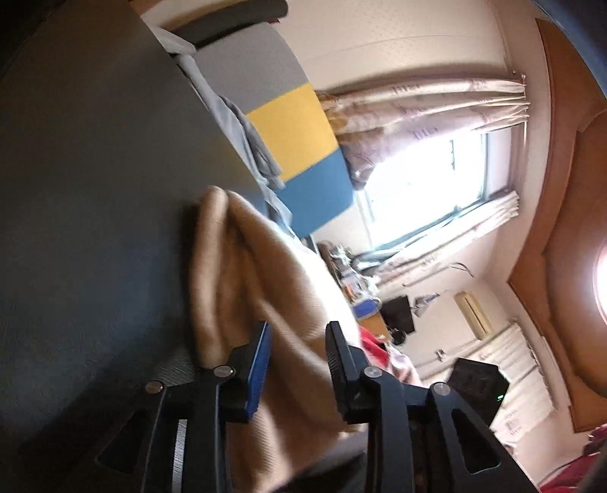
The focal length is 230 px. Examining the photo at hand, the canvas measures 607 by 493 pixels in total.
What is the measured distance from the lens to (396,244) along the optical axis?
2.024 metres

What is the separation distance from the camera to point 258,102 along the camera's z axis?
2.592ft

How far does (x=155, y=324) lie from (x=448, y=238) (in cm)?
224.7

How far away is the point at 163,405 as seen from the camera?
0.182 feet

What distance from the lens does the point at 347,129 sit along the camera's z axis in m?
1.076

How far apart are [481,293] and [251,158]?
3.673 meters

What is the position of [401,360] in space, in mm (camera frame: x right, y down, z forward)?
(371, 345, 735)

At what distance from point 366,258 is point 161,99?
191.7cm

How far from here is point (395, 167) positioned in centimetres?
151.1

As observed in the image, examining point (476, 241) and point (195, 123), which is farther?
point (476, 241)

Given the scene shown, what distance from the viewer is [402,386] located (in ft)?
0.213

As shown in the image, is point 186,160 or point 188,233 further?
point 186,160

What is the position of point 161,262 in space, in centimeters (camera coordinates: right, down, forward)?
(-9.0, -0.1, 13.5)

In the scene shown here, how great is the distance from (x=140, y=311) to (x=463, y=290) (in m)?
3.815

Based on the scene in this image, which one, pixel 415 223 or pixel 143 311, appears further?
pixel 415 223

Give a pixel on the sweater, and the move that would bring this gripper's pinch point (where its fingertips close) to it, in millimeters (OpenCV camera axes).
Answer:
(235,273), offset (-49, -28, 52)

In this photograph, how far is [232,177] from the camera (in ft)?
1.161

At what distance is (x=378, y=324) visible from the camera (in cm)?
245.7
